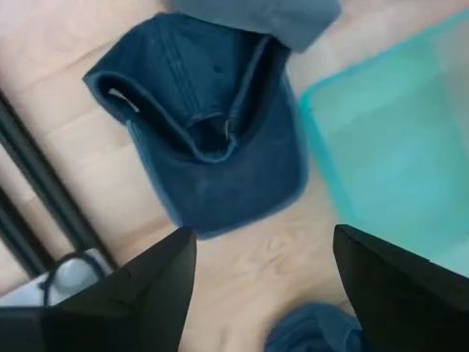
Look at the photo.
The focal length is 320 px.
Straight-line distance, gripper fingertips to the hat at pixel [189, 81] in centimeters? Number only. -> 21.2
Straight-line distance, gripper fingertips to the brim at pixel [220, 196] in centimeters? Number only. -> 20.9
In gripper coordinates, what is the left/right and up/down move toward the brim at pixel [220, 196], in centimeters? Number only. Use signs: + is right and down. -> -2.3, 6.9
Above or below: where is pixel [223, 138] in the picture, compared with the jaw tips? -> above
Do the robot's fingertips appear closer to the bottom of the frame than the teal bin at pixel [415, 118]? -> yes
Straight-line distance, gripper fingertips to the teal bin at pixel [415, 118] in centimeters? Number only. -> 31.7
